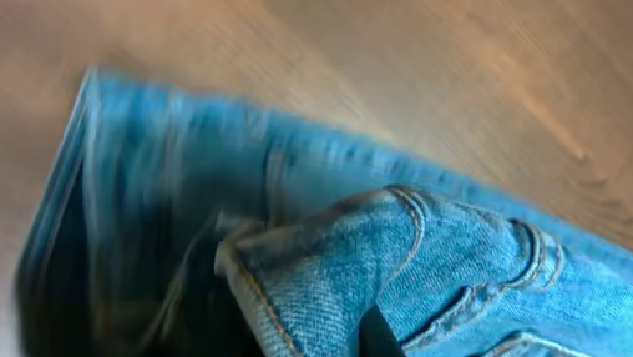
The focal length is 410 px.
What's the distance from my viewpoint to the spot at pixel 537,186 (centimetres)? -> Its depth is about 33.3cm.
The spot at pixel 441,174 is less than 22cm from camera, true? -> no
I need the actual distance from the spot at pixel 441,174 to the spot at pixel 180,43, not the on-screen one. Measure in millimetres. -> It comes to 200mm.
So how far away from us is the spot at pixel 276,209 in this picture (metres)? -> Somewhere near 0.248m.
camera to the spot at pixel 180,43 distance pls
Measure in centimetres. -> Approximately 23.9cm.
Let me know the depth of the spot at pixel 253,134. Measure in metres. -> It's roughly 0.245m from the lens.
